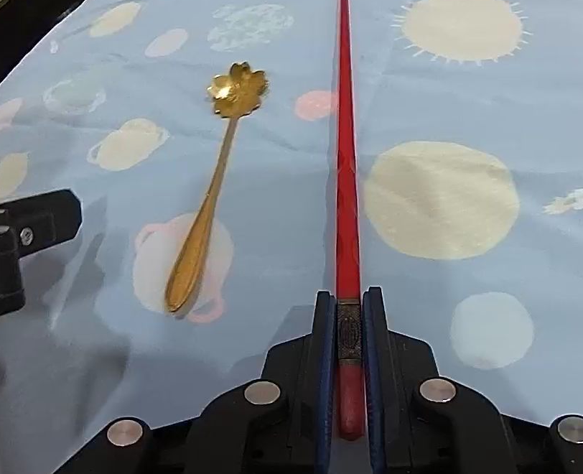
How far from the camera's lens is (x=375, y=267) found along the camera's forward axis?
13.8cm

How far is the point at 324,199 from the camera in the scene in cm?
15.8

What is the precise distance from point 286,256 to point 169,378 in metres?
0.057

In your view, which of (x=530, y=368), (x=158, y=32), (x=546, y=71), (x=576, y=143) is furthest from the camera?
(x=158, y=32)

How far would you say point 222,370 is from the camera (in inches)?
5.24

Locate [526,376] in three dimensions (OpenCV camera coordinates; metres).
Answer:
(0.064, 0.041, 0.107)

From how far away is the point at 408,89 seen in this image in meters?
0.177

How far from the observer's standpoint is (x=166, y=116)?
21.0 centimetres

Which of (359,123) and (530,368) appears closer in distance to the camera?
(530,368)

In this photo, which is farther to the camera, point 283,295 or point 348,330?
point 283,295

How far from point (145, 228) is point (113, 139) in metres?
0.068

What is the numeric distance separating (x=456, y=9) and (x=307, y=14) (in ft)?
0.274

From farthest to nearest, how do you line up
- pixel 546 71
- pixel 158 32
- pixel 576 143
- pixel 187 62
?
pixel 158 32 → pixel 187 62 → pixel 546 71 → pixel 576 143

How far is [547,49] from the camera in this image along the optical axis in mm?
170

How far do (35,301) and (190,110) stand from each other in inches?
4.53

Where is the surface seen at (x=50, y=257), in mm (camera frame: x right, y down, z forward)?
(-109, 11, 179)

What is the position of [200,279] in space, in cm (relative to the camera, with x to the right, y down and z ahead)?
(-3.2, 1.5, 15.3)

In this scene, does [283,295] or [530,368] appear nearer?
[530,368]

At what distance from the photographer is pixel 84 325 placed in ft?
0.510

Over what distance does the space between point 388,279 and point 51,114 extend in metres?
0.233

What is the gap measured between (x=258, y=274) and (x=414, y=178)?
64 millimetres

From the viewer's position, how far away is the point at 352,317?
4.88 inches

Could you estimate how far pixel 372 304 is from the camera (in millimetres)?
112
